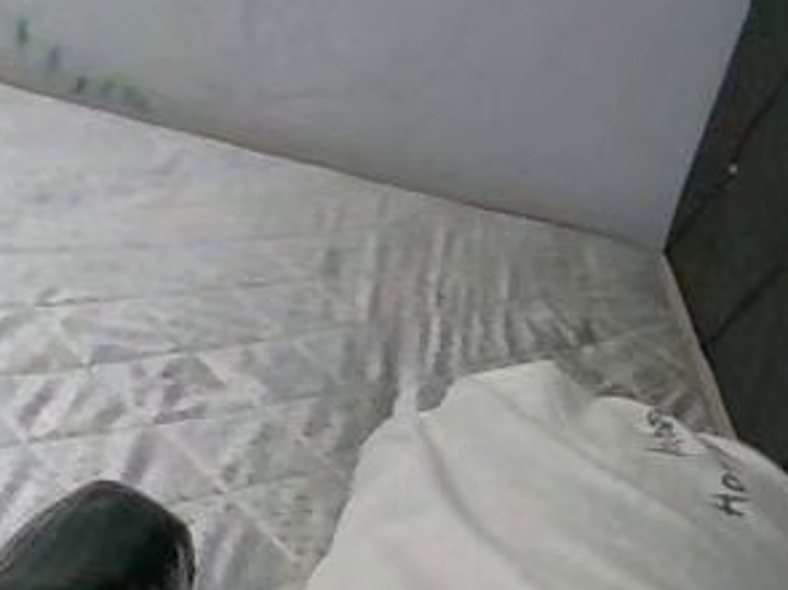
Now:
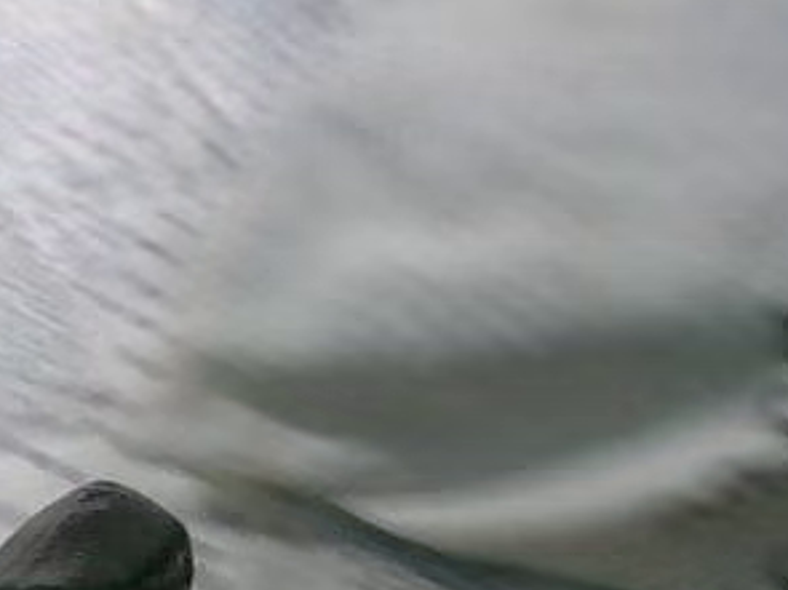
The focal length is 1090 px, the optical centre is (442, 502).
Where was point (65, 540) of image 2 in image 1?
on the gripper
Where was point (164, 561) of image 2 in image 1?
on the gripper
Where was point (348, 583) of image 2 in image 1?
out of view
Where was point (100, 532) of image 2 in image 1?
on the gripper
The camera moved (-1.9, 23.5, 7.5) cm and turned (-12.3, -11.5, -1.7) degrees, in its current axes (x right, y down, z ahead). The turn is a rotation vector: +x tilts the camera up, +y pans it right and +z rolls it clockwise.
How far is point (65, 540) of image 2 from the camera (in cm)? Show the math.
Same point in image 1: it moves with the camera, so can't triangulate
Depth ≈ 8.4 cm
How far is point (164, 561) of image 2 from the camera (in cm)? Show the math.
Same point in image 1: it moves with the camera, so can't triangulate
Depth ≈ 9.3 cm
